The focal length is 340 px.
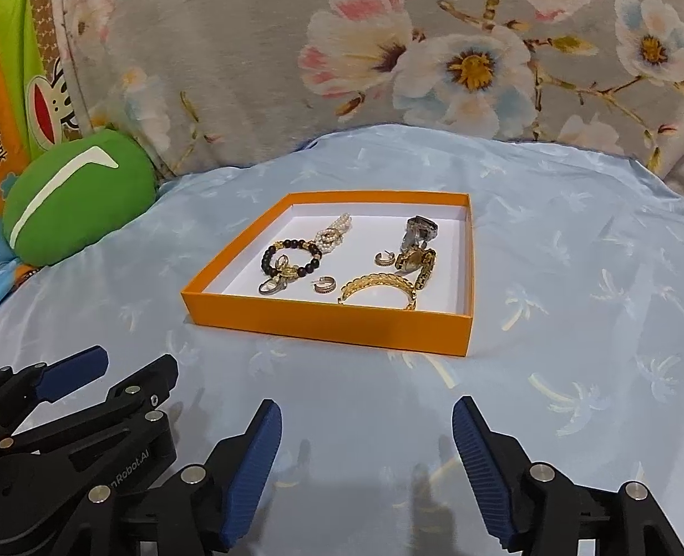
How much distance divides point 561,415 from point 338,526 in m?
0.13

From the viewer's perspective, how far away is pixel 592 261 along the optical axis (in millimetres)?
254

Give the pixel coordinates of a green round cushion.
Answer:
[80,201]

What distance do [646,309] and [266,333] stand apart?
1.002 ft

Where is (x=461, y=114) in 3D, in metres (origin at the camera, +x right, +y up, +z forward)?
(0.177, 0.258, 0.467)

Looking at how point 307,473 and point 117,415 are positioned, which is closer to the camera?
point 117,415

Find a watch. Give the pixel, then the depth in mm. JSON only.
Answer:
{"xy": [419, 237], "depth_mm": 311}

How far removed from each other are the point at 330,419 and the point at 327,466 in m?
0.03

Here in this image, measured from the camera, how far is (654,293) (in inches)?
8.55

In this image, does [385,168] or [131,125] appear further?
[131,125]

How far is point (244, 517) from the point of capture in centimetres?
6.9

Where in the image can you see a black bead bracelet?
[291,262]

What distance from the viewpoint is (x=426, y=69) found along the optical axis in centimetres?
43.3

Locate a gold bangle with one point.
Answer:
(380, 287)

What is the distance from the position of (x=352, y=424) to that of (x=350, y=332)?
0.06 m

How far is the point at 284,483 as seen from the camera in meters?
0.14

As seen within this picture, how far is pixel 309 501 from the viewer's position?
13.0 cm

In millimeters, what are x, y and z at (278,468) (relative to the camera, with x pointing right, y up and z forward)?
(-33, -91, 146)

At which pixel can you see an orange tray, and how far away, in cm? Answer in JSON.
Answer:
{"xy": [327, 323], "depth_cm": 21.1}

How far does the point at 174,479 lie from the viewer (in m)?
0.07

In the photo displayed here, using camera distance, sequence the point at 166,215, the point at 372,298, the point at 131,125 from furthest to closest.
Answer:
the point at 131,125 → the point at 166,215 → the point at 372,298

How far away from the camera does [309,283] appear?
11.24 inches
